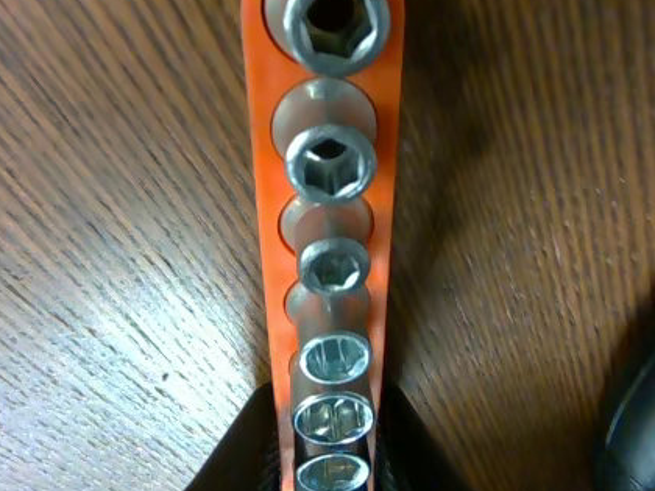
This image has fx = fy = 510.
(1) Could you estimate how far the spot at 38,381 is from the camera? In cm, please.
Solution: 9.0 cm from the camera.
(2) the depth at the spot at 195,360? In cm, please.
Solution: Close to 9.0 cm.
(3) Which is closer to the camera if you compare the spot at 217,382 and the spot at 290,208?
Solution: The spot at 290,208 is nearer.
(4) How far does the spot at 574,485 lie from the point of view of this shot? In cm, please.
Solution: I'd estimate 12.4 cm.
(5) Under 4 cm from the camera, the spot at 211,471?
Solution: No.
